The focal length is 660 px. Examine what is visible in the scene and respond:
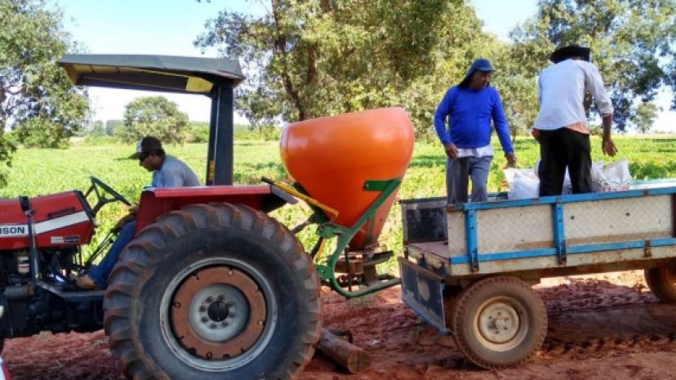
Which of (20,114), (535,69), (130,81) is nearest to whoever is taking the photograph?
(130,81)

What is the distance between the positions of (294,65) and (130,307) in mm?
11192

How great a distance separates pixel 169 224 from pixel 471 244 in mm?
2056

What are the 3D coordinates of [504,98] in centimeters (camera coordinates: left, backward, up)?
(-789, -3136, 434)

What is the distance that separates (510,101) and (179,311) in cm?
3299

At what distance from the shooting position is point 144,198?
4055 mm

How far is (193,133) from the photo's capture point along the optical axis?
2835 inches

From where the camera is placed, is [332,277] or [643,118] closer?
[332,277]

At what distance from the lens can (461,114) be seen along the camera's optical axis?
227 inches

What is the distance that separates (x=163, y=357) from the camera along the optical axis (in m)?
3.79

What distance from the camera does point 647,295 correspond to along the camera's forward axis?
6527mm

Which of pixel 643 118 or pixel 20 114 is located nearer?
pixel 20 114

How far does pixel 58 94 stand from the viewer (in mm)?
12680

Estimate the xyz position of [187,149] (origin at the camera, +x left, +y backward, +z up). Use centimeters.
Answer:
(1313, -5753, 349)

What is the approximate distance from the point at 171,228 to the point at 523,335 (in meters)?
2.61

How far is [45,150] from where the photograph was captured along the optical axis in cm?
6066

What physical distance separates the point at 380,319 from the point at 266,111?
10160mm

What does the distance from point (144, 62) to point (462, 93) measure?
2.94 meters

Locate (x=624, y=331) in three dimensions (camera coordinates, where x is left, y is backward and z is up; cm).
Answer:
(-234, -541, -116)

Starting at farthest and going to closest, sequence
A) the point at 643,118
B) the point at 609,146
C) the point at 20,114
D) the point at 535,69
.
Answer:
the point at 643,118
the point at 535,69
the point at 20,114
the point at 609,146

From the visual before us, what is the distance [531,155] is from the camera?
2856 cm

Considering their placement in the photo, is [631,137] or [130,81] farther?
[631,137]

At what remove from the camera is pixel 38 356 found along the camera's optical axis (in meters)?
5.48
